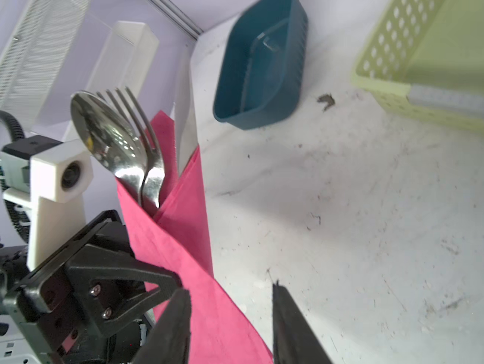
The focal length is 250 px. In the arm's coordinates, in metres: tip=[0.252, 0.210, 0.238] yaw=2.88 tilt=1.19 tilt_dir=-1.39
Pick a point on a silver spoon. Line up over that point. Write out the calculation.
Silver spoon: at (106, 133)
Spot straight below the gripper: (404, 306)
Error right in the picture ≈ -0.064 m
Error up in the picture ≈ 0.085 m
Picture right, in the arm's axes = (cos(yaw), sin(yaw)) = (cos(2.88), sin(2.88)) = (-0.966, 0.259)
Picture up, in the arm's axes = (-sin(yaw), cos(yaw)) = (-0.259, -0.966)
Move = error right × picture right + error up × picture up = -0.064 × (-0.966, 0.259) + 0.085 × (-0.259, -0.966) = (0.040, -0.099) m
Goal = tip + move = (0.252, 0.210) + (0.040, -0.099) = (0.292, 0.111) m
Length of the move = √(0.040² + (-0.099)²) = 0.107 m
Already lined up (within 0.02 m)? 0.107 ≥ 0.02, so no
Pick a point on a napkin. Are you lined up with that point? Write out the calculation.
Napkin: at (222, 327)
Spot straight below the gripper: (404, 306)
Error right in the picture ≈ -0.060 m
Error up in the picture ≈ -0.011 m
Picture right, in the arm's axes = (cos(yaw), sin(yaw)) = (cos(2.88), sin(2.88)) = (-0.966, 0.259)
Picture up, in the arm's axes = (-sin(yaw), cos(yaw)) = (-0.259, -0.966)
Move = error right × picture right + error up × picture up = -0.060 × (-0.966, 0.259) + (-0.011) × (-0.259, -0.966) = (0.061, -0.005) m
Goal = tip + move = (0.252, 0.210) + (0.061, -0.005) = (0.313, 0.205) m
Length of the move = √(0.061² + (-0.005)²) = 0.061 m
Lined up (within 0.02 m)? 0.061 ≥ 0.02, so no
